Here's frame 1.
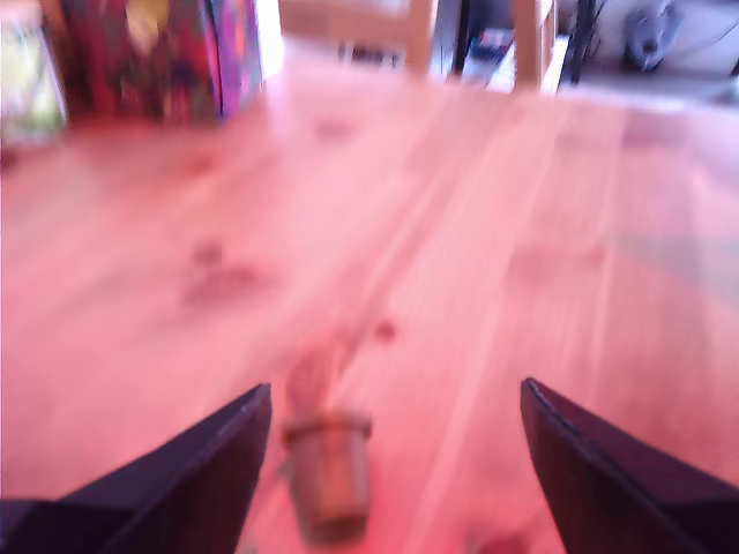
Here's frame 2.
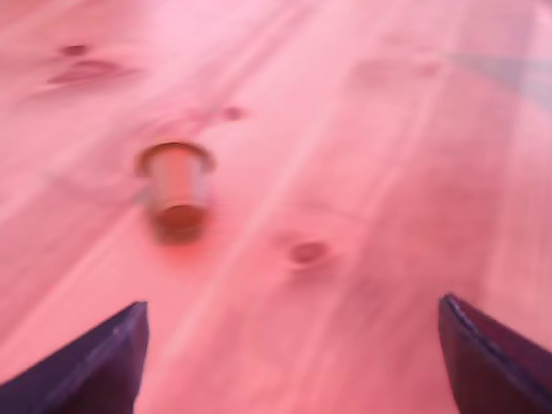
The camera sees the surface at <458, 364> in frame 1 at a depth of 22cm.
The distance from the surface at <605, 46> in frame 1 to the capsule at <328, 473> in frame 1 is 354cm.
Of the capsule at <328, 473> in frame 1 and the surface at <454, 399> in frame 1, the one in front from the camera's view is the capsule at <328, 473> in frame 1.
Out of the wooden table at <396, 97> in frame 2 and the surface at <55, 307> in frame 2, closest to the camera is the surface at <55, 307> in frame 2.
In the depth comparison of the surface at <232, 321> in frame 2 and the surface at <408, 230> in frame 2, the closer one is the surface at <232, 321> in frame 2.
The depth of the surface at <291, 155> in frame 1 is 37cm.
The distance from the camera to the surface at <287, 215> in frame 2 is 25cm.
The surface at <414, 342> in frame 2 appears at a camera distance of 21cm.
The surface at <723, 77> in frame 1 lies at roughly 293cm from the camera.
